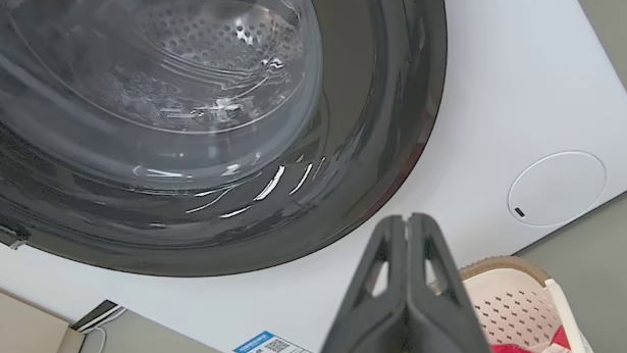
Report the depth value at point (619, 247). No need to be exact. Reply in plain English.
Estimated at 54 centimetres.
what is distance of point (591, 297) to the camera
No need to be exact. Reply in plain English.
Depth: 53 centimetres.
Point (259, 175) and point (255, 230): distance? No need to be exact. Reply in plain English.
Estimated: 6 centimetres.
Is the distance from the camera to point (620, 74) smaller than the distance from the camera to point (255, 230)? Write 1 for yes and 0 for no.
0
